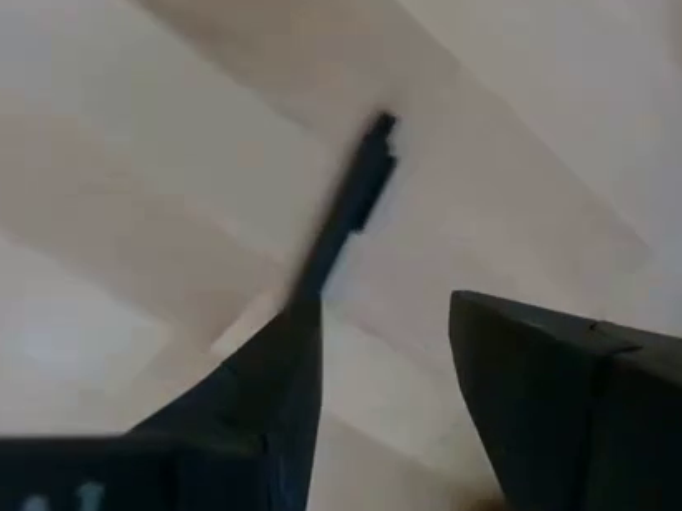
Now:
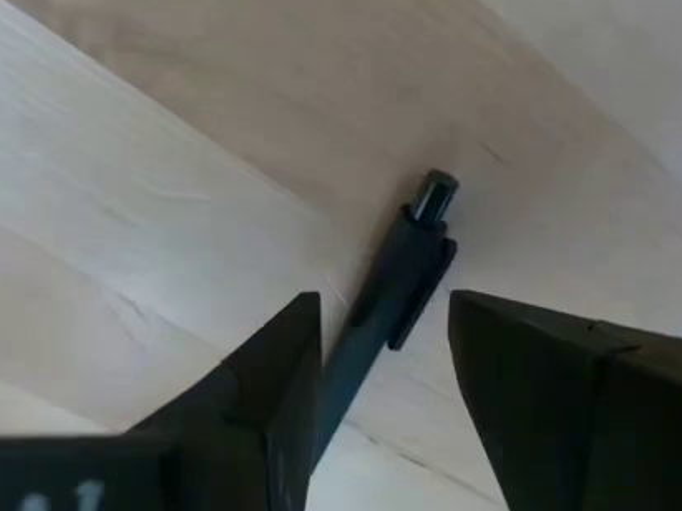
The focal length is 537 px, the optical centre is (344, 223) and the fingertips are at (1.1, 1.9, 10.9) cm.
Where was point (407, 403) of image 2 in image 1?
[366, 281]
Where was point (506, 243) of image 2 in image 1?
[428, 158]
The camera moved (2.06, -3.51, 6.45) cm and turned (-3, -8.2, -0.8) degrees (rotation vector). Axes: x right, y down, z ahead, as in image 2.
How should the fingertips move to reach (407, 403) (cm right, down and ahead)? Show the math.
Same point in image 1: (366, 281)
Lens distortion: small
Corrected for the turn = (366, 281) rotated by (3, 8.2, 0.8) degrees = (443, 254)
Shift in y = 254 − 403 = -149 px
Pixels from centre = 254 − 223 = 31 px
Depth = (focal length × move down − pixels from centre × move ahead) / shift = (537 × (-3.51) − 31 × 6.45) / (-149) = (-1884.87 − 199.95) / (-149) = -2084.82 / (-149) = 14.0 cm
Right of the camera = (x − centre x) × depth / focal length = (407 − 344) × 14.0 / 537 = 1.6 cm
Down from the camera = (y − centre y) × depth / focal length = (403 − 223) × 14.0 / 537 = 4.7 cm
From the fingertips = (right, down, depth) − fingertips = (1.6, 4.7, 14.0) − (1.1, 1.9, 10.9) = (0.5, 2.8, 3.1) cm
Is that point where the fingertips would close? no
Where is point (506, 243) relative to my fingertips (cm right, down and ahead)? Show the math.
Same point in image 1: (428, 158)
Lens distortion: small
Corrected for the turn = (428, 158) rotated by (3, 8.2, 0.8) degrees = (511, 128)
Shift in y = 128 − 243 = -115 px
Pixels from centre = 128 − 223 = -95 px
Depth = (focal length × move down − pixels from centre × move ahead) / shift = (537 × (-3.51) − (-95) × 6.45) / (-115) = (-1884.87 − (-612.75)) / (-115) = -1272.12 / (-115) = 11.1 cm
Right of the camera = (x − centre x) × depth / focal length = (506 − 344) × 11.1 / 537 = 3.3 cm
Down from the camera = (y − centre y) × depth / focal length = (243 − 223) × 11.1 / 537 = 0.4 cm
From the fingertips = (right, down, depth) − fingertips = (3.3, 0.4, 11.1) − (1.1, 1.9, 10.9) = (2.2, -1.5, 0.2) cm
Is that point where the fingertips would close? maybe
